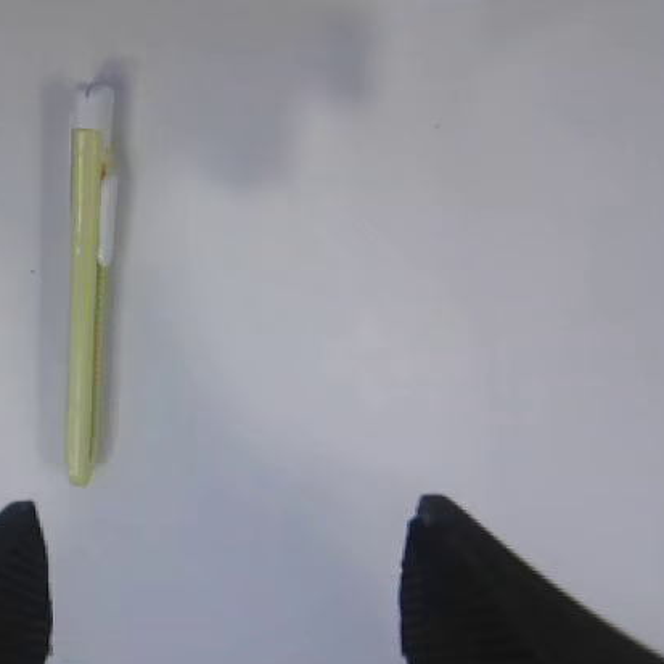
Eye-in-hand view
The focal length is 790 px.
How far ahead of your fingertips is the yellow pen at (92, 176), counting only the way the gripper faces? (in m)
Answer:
0.134 m ahead.
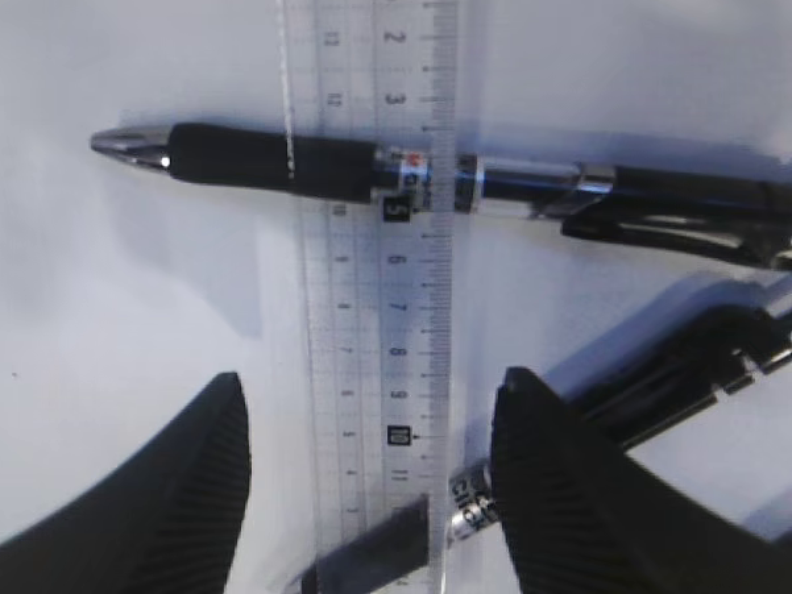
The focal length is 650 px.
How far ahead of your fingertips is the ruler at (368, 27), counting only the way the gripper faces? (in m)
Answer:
0.025 m ahead.
